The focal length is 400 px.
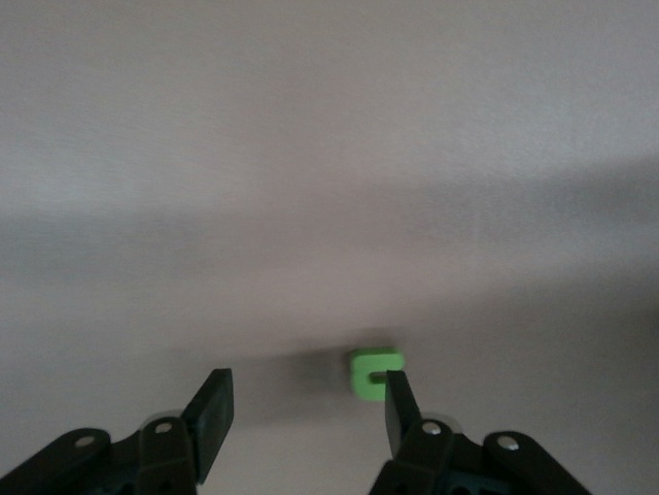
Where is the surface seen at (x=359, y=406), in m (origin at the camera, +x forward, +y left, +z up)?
(0.195, -0.013, -0.076)

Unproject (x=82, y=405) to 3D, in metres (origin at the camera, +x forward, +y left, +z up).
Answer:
(0.192, 0.121, -0.075)

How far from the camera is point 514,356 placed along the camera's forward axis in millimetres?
193

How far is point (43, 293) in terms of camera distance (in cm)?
18.4

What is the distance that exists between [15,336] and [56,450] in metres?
0.116

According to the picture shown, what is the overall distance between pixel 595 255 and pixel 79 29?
0.252 meters

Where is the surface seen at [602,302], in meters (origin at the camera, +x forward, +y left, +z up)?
(0.191, -0.130, -0.024)

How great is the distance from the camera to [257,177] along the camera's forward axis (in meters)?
0.179

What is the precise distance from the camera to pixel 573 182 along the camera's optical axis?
0.183 metres

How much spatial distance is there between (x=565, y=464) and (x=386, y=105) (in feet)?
0.653

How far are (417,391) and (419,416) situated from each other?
0.245 ft

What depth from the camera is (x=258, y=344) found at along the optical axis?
0.190 metres

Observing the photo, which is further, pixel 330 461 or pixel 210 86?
pixel 330 461

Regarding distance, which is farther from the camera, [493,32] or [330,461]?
[330,461]

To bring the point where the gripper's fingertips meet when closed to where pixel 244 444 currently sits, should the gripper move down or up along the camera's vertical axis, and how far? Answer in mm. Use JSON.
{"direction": "down", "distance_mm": 33}

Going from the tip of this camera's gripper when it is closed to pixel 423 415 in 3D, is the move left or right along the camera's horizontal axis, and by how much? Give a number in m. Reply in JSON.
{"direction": "right", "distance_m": 0.055}

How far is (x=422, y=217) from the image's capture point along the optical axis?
18.3 cm

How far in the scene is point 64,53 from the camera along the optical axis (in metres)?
0.170

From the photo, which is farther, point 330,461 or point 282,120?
point 330,461

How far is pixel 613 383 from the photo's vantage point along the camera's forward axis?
19.6 cm

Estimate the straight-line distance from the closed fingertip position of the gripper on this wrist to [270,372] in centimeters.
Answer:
3.4

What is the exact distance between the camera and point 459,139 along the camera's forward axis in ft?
0.587

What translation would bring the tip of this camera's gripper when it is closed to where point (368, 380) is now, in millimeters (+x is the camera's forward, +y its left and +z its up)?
(21, -27, 3)

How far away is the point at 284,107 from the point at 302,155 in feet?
0.071

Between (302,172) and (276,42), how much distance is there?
56mm
